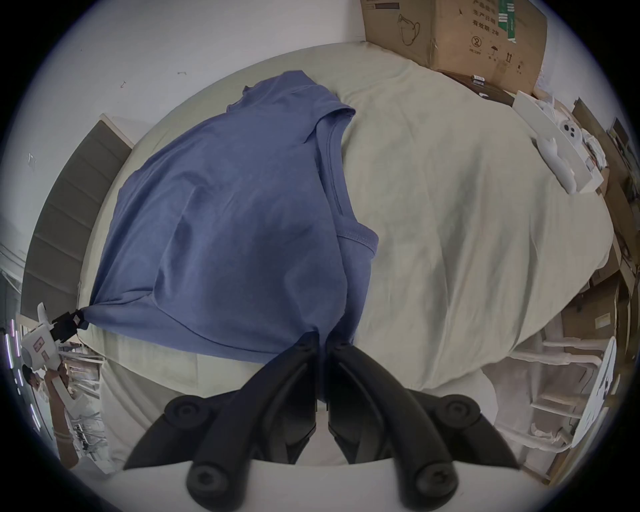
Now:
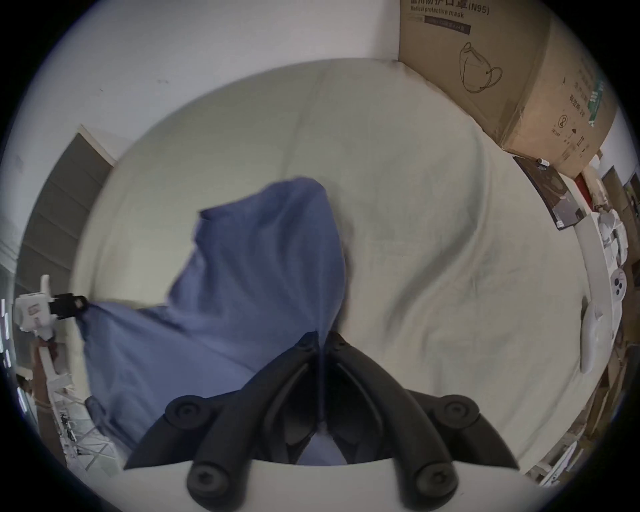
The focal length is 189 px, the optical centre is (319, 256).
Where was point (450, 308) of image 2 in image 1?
[378, 102]
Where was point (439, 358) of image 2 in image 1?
[377, 115]
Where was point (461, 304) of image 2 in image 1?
[385, 101]
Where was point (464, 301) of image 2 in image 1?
[388, 101]
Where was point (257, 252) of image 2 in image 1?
[271, 104]
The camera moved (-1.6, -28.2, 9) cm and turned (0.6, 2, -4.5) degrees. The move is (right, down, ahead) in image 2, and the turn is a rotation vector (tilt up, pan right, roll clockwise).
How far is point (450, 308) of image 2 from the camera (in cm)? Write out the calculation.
Same point in image 1: (378, 102)
Lens distortion: too large to triangulate
Estimated depth ≈ 14.3 cm
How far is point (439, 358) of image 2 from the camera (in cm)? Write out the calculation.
Same point in image 1: (377, 115)
Lens distortion: too large to triangulate
Estimated depth ≈ 13.0 cm
